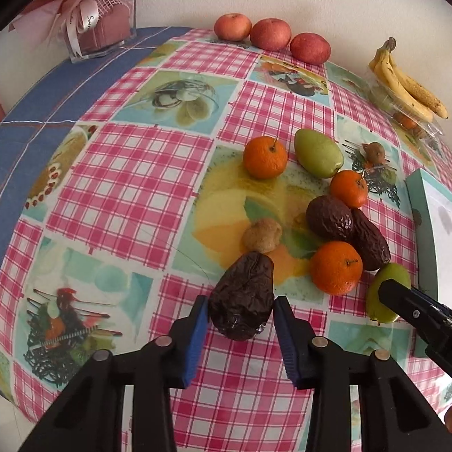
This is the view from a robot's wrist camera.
<question>Is it untrue that the dark wrinkled fruit @ (242, 298) is not left of the green fruit @ (317, 153)?</question>
<answer>yes</answer>
<question>Which side of the green fruit @ (317, 153) is the inner side, facing the dark wrinkled fruit @ (242, 298), in the image, left or right?</question>
<answer>left</answer>
<question>The dark wrinkly fruit @ (329, 217) would fall on which page of a book spread, left or right, if the image is printed mirrored?</question>
<answer>left</answer>
<question>If the image is read out row by row starting from the top, is the green fruit @ (317, 153) reached before the dark wrinkled fruit @ (242, 298)?</question>
<answer>yes</answer>
